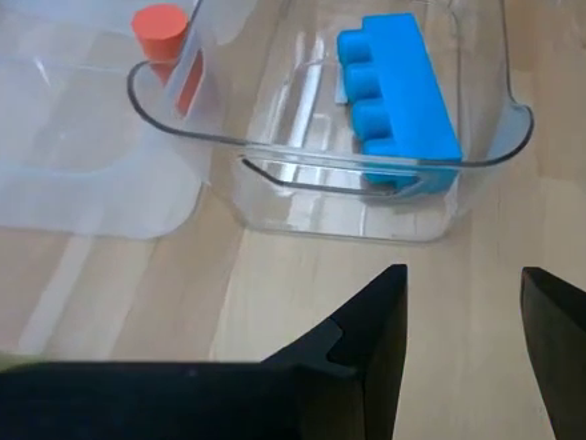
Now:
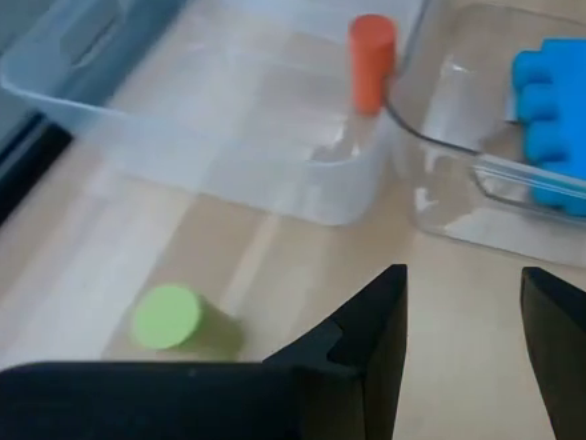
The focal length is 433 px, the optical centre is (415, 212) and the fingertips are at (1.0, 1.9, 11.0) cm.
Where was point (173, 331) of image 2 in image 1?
out of view
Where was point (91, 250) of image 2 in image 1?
out of view
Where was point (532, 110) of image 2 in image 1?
[353, 89]
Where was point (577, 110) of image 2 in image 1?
[397, 84]
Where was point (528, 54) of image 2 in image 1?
[348, 33]
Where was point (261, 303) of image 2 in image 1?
[70, 335]
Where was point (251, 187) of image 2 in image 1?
[38, 210]
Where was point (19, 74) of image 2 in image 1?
out of view
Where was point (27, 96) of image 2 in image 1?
out of view
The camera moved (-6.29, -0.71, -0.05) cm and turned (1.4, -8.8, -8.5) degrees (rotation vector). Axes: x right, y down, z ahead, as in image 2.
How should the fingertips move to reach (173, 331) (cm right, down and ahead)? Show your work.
In image 1: out of view, so can't triangulate
Depth by eye ≈ 18.5 cm
Right of the camera = (x - centre x) · depth / focal length = (173 - 415) · 18.5 / 433 = -10.3 cm
Down from the camera = (y - centre y) · depth / focal length = (331 - 212) · 18.5 / 433 = 5.1 cm
From the fingertips = (right, down, depth) - fingertips = (-10.3, 5.1, 18.5) - (1.0, 1.9, 11.0) = (-11.3, 3.2, 7.5) cm
Between the fingers? no
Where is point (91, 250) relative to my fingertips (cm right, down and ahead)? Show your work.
In image 1: out of view, so can't triangulate
Depth by eye ≈ 25.9 cm
Right of the camera ≈ -19.7 cm
Down from the camera ≈ 2.3 cm
From the fingertips = (right, down, depth) - fingertips = (-19.7, 2.3, 25.9) - (1.0, 1.9, 11.0) = (-20.7, 0.4, 14.9) cm
Between the fingers? no
